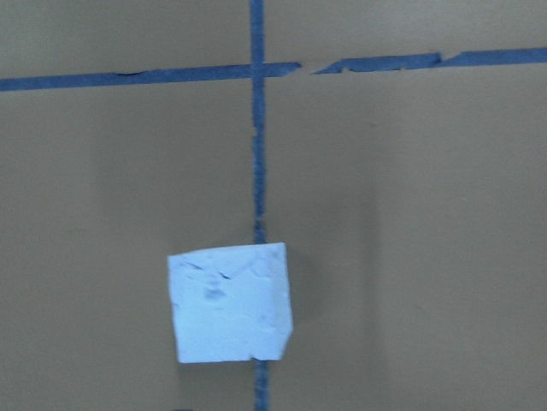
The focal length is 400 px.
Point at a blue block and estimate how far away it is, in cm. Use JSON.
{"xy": [231, 297], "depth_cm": 22.3}
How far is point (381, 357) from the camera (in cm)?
27.1
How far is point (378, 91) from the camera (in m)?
0.275
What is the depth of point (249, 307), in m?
0.222
